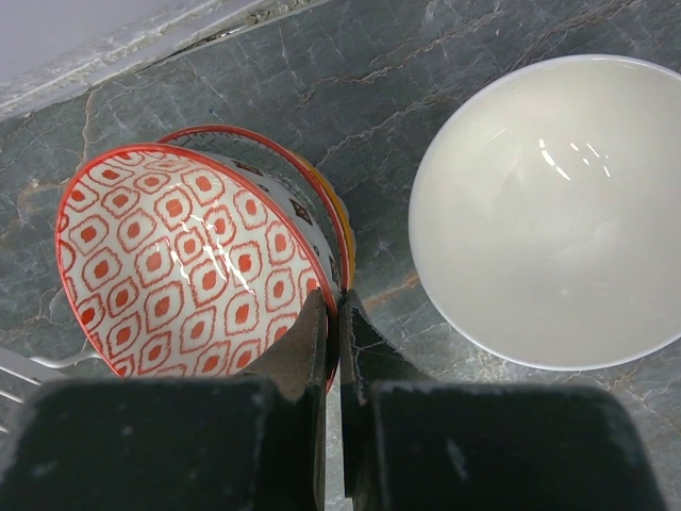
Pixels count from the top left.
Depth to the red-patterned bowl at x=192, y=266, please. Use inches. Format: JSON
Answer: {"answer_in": 6.7}
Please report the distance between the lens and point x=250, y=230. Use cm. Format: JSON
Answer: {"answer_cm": 16.2}
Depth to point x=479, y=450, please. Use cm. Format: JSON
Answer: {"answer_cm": 3.1}
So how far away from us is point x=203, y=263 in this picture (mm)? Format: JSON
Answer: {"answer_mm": 171}
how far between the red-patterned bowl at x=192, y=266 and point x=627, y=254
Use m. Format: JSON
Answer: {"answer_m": 0.174}
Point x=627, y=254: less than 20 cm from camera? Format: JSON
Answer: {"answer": true}
